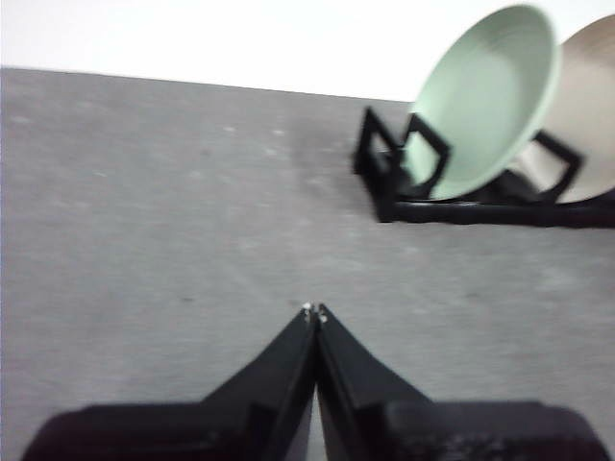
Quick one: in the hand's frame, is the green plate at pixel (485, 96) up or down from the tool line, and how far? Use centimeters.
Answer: up by 4.4
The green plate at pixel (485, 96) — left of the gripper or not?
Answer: No
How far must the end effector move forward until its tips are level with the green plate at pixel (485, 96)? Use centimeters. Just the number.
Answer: 36.0
